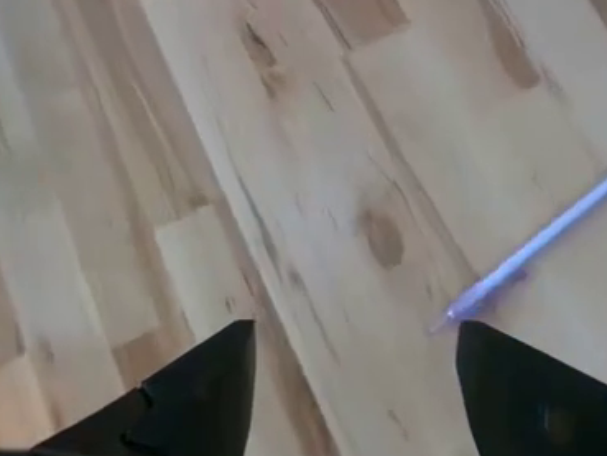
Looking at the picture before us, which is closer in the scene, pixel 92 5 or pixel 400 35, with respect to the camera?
pixel 400 35

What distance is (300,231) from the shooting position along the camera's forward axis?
0.278 m

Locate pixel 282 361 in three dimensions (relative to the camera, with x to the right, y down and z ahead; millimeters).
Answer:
(-11, 67, 264)

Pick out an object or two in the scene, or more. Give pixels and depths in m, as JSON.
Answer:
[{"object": "pen", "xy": [548, 239], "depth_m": 0.257}]

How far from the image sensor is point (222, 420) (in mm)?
78

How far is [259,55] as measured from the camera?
305 millimetres

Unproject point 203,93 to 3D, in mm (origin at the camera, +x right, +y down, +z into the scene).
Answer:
(-56, -75, 305)

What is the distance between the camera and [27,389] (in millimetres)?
280

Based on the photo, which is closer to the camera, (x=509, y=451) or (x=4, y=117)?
(x=509, y=451)

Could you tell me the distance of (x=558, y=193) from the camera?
26.2 centimetres

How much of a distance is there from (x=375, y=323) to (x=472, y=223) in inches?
2.75

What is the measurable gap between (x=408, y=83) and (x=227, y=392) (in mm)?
242

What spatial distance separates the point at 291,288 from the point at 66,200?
0.139 m

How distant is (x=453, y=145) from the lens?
0.276 meters

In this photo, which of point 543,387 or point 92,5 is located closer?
point 543,387

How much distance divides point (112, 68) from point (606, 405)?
0.314m

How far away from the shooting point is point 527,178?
26.6 centimetres

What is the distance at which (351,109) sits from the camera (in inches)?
11.38
